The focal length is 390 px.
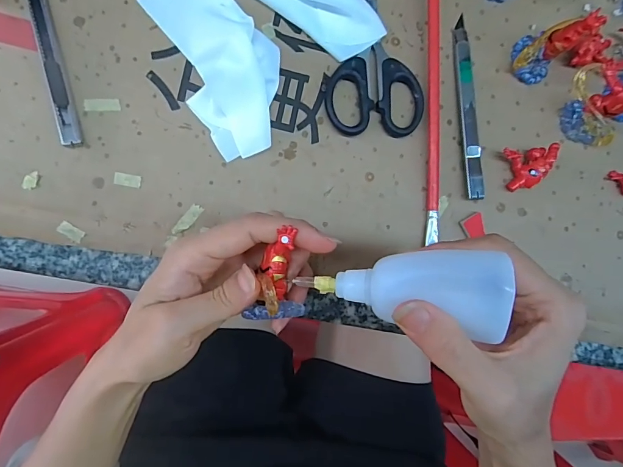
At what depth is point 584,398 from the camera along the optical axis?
572 millimetres

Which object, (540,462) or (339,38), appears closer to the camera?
(540,462)

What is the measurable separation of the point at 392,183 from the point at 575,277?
157 mm

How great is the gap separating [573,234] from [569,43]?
0.134 m

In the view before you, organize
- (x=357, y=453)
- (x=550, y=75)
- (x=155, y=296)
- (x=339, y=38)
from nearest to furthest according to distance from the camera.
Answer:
(x=155, y=296) < (x=339, y=38) < (x=550, y=75) < (x=357, y=453)

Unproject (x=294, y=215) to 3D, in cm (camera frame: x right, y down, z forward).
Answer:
(-1.1, -1.2, 26.4)

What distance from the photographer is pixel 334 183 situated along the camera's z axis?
0.268 meters

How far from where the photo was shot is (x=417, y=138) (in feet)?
0.916

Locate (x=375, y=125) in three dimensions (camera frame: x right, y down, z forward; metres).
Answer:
(0.045, -0.076, 0.274)

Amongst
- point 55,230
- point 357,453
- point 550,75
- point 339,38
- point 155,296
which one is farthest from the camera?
point 357,453

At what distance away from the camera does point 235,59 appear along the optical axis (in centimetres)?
23.5

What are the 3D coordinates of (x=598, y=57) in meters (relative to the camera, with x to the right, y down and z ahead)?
(0.214, -0.131, 0.292)

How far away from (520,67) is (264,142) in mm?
195

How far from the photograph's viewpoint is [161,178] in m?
0.252

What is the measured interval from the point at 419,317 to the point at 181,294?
0.392 feet

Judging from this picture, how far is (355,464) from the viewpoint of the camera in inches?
14.90

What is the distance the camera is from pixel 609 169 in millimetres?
304

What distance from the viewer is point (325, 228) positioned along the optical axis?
0.875 feet

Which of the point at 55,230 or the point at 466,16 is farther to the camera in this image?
the point at 466,16

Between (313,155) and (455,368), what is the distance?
16.1 centimetres

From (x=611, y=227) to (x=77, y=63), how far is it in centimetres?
39.5

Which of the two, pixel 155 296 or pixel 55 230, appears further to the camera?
pixel 55 230

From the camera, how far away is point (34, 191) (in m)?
0.240
